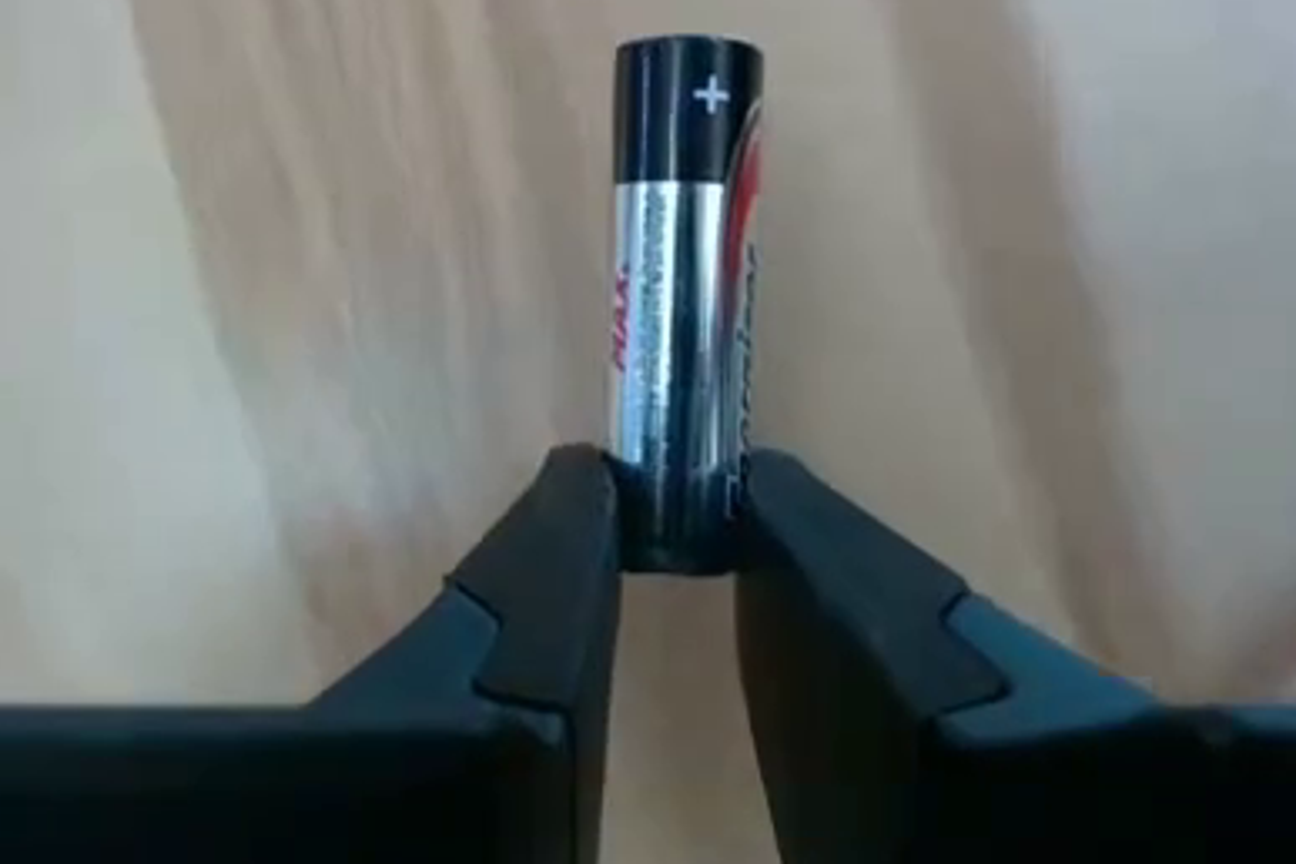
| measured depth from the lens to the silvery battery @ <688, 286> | 9.9 centimeters |
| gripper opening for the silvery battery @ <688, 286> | 1.2 centimeters |
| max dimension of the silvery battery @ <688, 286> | 4.9 centimeters |
